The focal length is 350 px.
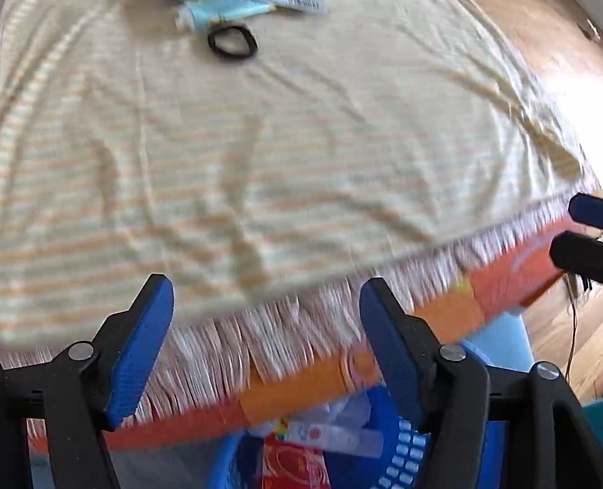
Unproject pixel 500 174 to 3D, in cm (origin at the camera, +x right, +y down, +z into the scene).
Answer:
(16.1, -5.0, 24.8)

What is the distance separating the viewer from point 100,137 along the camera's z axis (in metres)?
0.177

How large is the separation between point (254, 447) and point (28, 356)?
32.0 centimetres

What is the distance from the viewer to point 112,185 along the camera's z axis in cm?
17.1

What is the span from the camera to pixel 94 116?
18.0 centimetres

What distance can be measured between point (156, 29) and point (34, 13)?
0.436ft

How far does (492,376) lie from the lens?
3.01 inches

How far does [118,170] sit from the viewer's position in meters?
0.174

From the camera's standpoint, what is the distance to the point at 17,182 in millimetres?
154

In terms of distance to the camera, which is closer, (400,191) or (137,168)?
(137,168)

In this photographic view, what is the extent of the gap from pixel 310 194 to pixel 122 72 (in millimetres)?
152

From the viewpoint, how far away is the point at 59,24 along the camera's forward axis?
7.59 inches

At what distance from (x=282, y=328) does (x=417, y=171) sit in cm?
13.4

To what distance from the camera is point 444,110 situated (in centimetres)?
25.3

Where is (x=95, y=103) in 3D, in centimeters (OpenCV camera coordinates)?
(-13.0, -8.7, 18.3)

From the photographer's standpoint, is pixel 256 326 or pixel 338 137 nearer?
pixel 256 326

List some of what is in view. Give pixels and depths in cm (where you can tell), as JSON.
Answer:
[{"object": "striped yellow blanket", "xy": [263, 152], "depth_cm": 19.9}, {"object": "pale blue tube", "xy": [226, 13], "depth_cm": 21.8}, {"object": "red carton", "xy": [292, 472], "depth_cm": 33.9}, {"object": "black ring-shaped band", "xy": [233, 43]}]

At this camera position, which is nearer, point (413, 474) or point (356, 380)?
point (356, 380)
